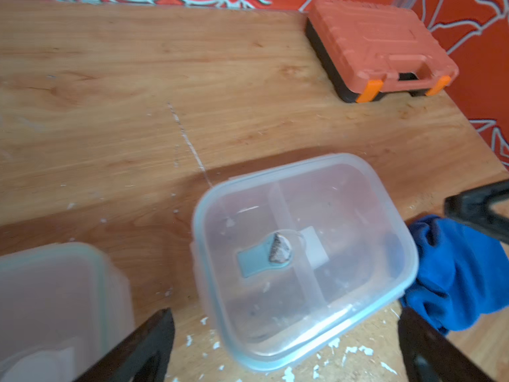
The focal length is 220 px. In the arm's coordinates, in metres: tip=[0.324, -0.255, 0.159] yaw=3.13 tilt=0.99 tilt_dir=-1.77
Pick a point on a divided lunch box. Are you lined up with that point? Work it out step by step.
Divided lunch box: pixel (304, 248)
Going straight down, the gripper lands at: (243, 321)
Offset right in the picture ~ 0.065 m
Offset up in the picture ~ 0.070 m
Picture right, in the arm's axes = (cos(yaw), sin(yaw)) = (cos(3.13), sin(3.13)) = (-1.000, 0.012)
Picture up, in the arm's axes = (-sin(yaw), cos(yaw)) = (-0.012, -1.000)
Move = offset right * picture right + offset up * picture up = 0.065 * (-1.000, 0.012) + 0.070 * (-0.012, -1.000) = (-0.066, -0.069) m
New position = tip + move = (0.324, -0.255) + (-0.066, -0.069) = (0.258, -0.324) m
Length of the move = sqrt((-0.066)**2 + (-0.069)**2) = 0.095 m
Lined up (within 0.02 m)? 0.095 >= 0.02, so no
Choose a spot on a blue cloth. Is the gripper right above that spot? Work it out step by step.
Blue cloth: pixel (466, 284)
Going straight down, the gripper lands at: (243, 321)
Offset right in the picture ~ 0.252 m
Offset up in the picture ~ 0.034 m
Picture right, in the arm's axes = (cos(yaw), sin(yaw)) = (cos(3.13), sin(3.13)) = (-1.000, 0.012)
Picture up, in the arm's axes = (-sin(yaw), cos(yaw)) = (-0.012, -1.000)
Move = offset right * picture right + offset up * picture up = 0.252 * (-1.000, 0.012) + 0.034 * (-0.012, -1.000) = (-0.252, -0.031) m
New position = tip + move = (0.324, -0.255) + (-0.252, -0.031) = (0.072, -0.286) m
Length of the move = sqrt((-0.252)**2 + (-0.031)**2) = 0.254 m
Lined up (within 0.02 m)? 0.254 >= 0.02, so no
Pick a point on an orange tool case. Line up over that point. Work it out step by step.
Orange tool case: pixel (379, 53)
Going straight down, the gripper lands at: (243, 321)
Offset right in the picture ~ 0.192 m
Offset up in the picture ~ 0.373 m
Picture right, in the arm's axes = (cos(yaw), sin(yaw)) = (cos(3.13), sin(3.13)) = (-1.000, 0.012)
Picture up, in the arm's axes = (-sin(yaw), cos(yaw)) = (-0.012, -1.000)
Move = offset right * picture right + offset up * picture up = 0.192 * (-1.000, 0.012) + 0.373 * (-0.012, -1.000) = (-0.196, -0.371) m
New position = tip + move = (0.324, -0.255) + (-0.196, -0.371) = (0.128, -0.626) m
Length of the move = sqrt((-0.196)**2 + (-0.371)**2) = 0.420 m
Lined up already (within 0.02 m)? 0.420 >= 0.02, so no
